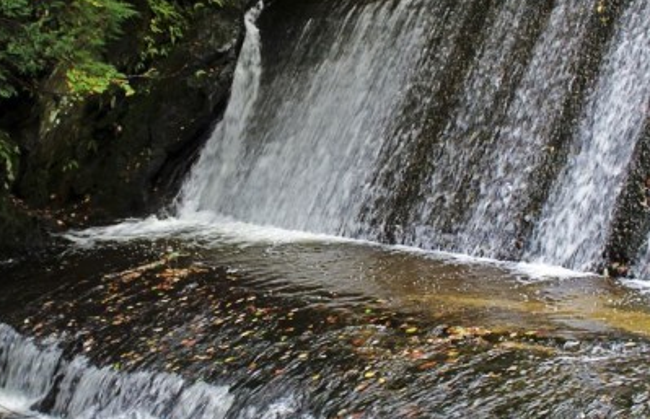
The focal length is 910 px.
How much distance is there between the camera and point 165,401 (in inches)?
236

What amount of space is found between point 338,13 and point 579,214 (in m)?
4.77

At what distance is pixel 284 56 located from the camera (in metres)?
11.8

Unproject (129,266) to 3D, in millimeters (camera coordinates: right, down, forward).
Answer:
(-1860, 541, 8590)

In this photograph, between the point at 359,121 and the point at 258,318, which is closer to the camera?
the point at 258,318

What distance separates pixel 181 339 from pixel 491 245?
324cm

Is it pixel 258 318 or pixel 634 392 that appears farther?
pixel 258 318

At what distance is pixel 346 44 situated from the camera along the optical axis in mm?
11196

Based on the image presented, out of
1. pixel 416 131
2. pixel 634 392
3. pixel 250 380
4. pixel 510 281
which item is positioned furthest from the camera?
pixel 416 131

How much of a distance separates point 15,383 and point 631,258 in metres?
4.97

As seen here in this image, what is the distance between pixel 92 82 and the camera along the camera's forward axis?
8.69 metres

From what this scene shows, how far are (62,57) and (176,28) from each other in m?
2.70

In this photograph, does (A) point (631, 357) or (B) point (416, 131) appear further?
(B) point (416, 131)

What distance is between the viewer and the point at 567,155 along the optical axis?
27.8 feet

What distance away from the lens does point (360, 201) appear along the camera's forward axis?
985 centimetres

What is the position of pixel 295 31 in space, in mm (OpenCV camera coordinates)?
(-387, -2307, 11849)

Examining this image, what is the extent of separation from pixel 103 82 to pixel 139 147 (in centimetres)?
233

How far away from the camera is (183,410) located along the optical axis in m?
5.86

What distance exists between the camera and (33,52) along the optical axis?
849 cm

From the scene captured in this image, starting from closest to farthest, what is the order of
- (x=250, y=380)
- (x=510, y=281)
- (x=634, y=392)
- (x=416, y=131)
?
(x=634, y=392) → (x=250, y=380) → (x=510, y=281) → (x=416, y=131)

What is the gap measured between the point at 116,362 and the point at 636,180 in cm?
450

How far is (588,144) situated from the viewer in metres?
8.40

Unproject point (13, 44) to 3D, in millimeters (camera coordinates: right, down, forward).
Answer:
(-2855, -1511, 8211)
